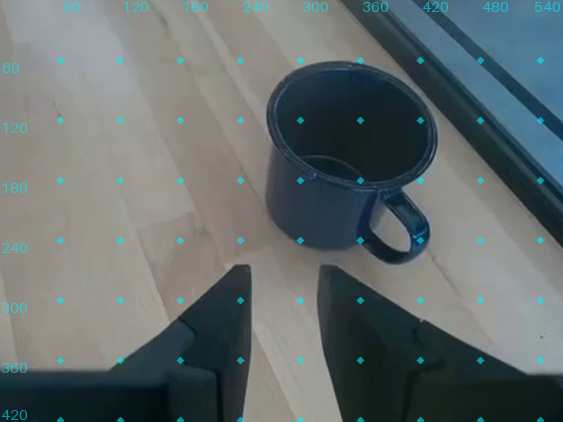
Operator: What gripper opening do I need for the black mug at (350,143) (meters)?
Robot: 0.092m.
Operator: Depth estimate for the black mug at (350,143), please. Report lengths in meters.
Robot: 0.323m.
